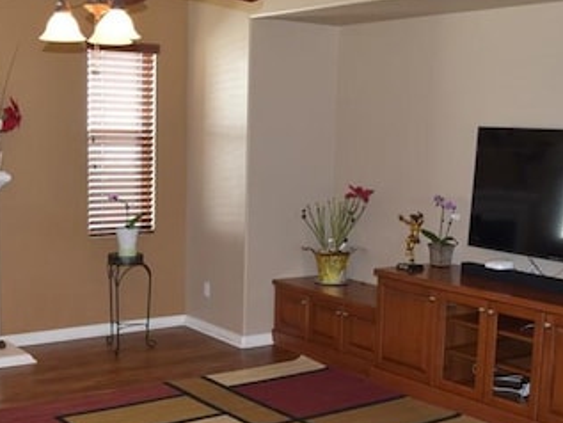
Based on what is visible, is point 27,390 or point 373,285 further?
point 373,285

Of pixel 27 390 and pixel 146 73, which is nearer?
pixel 27 390

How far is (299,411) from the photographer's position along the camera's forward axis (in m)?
5.22

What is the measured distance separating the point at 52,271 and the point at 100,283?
1.34 feet

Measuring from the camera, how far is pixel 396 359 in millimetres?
5697

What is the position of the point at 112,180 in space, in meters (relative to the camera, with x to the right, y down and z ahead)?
(-1.30, -0.24, 6.88)

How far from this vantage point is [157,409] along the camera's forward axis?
5138 millimetres

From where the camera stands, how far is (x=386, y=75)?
21.3ft

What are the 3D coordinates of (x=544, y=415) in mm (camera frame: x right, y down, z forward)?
(1402, 1088, 4835)

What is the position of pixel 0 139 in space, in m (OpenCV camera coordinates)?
(-2.00, -0.51, 6.34)

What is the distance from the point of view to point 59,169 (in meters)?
6.63

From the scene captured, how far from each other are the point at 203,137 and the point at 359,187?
4.26 ft

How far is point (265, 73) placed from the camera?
6.57 m

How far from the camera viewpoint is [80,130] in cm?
669

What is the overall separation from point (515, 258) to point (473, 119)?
93cm

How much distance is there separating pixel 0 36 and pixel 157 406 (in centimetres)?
291

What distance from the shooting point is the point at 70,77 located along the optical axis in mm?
6616

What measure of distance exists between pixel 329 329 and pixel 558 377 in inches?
75.2

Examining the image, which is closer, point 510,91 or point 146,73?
point 510,91

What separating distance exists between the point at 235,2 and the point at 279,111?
0.84 m

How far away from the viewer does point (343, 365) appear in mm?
6147
